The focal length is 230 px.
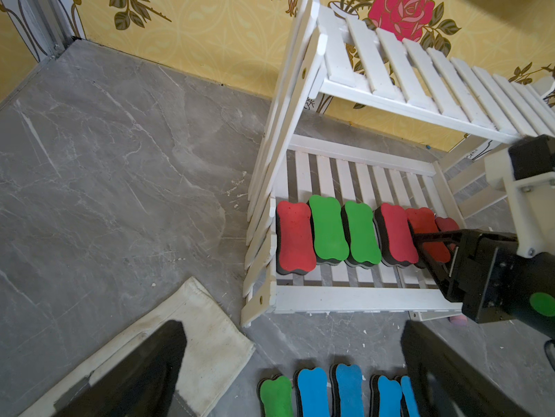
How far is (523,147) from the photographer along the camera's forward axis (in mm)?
183

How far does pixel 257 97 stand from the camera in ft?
1.825

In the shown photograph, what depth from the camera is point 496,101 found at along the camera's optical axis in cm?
21.4

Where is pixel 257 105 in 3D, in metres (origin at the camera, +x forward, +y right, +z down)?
(0.540, -0.044, -0.226)

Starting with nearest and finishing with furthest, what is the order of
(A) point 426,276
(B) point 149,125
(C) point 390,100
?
(C) point 390,100 → (A) point 426,276 → (B) point 149,125

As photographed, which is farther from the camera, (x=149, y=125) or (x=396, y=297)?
(x=149, y=125)

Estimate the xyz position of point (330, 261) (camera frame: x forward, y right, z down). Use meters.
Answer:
(0.234, 0.055, 0.050)

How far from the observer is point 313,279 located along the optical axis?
0.235 meters

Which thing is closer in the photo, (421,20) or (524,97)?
(524,97)

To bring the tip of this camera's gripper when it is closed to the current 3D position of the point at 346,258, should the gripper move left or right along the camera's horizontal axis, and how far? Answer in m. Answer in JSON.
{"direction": "right", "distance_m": 0.065}

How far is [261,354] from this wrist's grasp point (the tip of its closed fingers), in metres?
0.254

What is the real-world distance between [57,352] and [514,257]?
1.478 feet

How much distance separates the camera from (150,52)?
52.2 cm

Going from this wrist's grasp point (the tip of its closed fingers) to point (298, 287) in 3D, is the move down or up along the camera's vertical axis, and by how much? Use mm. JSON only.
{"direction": "down", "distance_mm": 20}

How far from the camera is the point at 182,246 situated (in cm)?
35.0

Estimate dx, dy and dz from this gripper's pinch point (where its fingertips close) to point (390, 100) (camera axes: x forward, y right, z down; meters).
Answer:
(0.062, 0.075, -0.120)

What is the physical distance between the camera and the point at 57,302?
28.7 cm

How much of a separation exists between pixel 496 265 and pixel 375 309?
0.345 feet

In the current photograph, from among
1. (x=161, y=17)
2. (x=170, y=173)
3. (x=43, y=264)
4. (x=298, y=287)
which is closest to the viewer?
(x=298, y=287)

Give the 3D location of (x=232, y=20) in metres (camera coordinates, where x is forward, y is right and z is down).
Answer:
(0.459, -0.088, -0.351)

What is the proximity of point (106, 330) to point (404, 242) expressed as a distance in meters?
0.360

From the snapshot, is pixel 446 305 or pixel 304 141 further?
pixel 304 141

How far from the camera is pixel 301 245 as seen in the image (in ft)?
0.742

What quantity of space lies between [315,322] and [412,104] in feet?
0.979

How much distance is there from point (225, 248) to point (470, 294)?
0.979 ft

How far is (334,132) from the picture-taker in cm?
57.2

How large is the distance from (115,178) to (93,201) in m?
0.042
